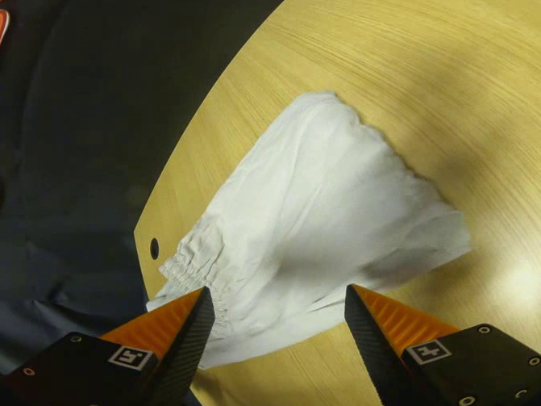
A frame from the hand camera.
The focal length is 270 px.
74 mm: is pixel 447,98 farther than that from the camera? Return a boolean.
True
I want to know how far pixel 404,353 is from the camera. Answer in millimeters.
Approximately 71 mm.
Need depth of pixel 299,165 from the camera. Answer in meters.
Approximately 0.194 m.
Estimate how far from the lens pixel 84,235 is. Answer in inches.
Approximately 18.5 in.
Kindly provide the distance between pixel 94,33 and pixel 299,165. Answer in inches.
Approximately 14.8 in.
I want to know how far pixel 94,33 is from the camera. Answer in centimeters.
Approximately 23.0 cm.
